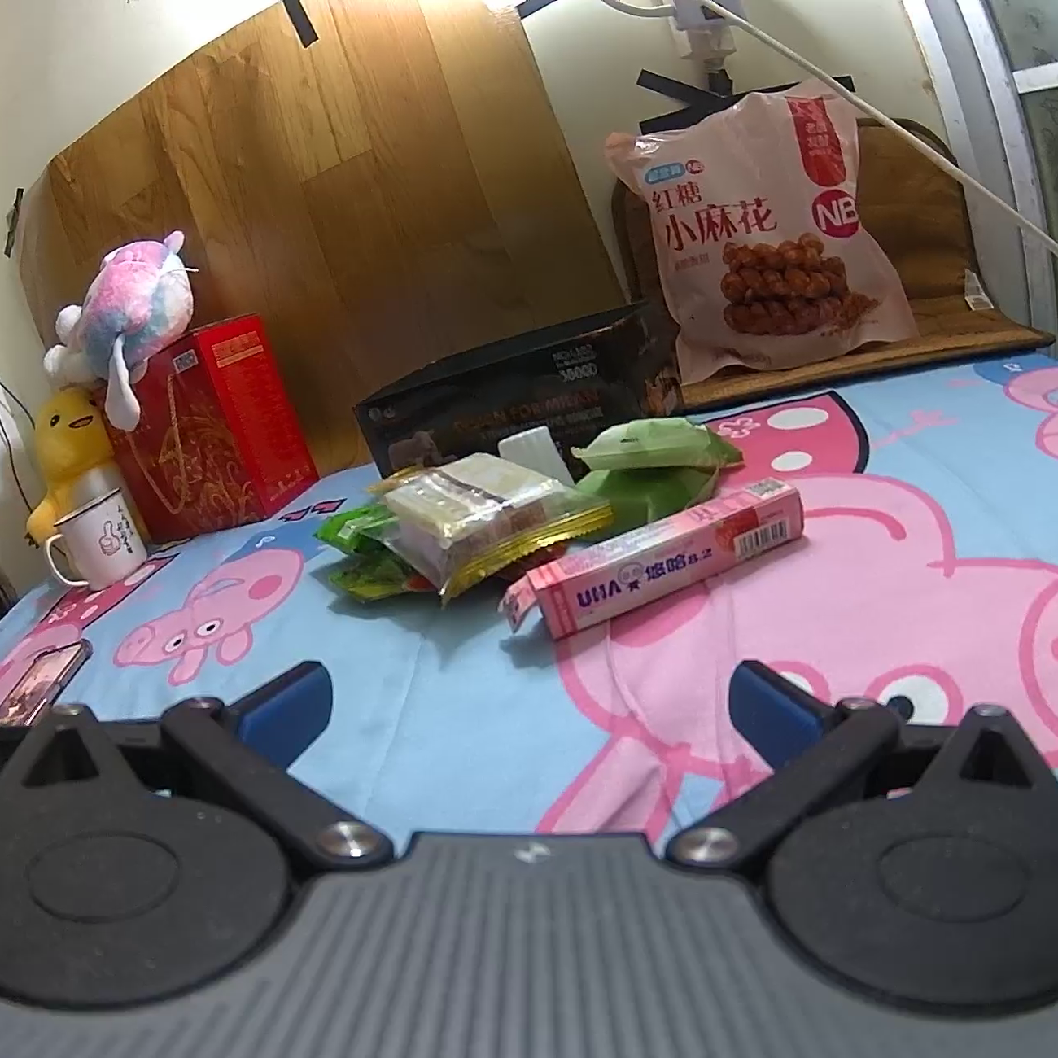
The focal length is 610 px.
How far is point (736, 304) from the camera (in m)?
0.449
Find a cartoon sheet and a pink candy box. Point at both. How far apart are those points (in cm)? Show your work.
Cartoon sheet: at (949, 521), depth ≈ 21.0 cm
Pink candy box: at (661, 558), depth ≈ 22.8 cm
Difference in the image plane ≈ 12.7 cm
Depth difference = 22.8 - 21.0 = 1.8 cm
Total distance = sqrt(difference in the image plane^2 + depth difference^2) = sqrt(12.7^2 + 1.8^2) = 12.8 cm
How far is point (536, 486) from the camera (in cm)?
26.6
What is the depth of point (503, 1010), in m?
0.033
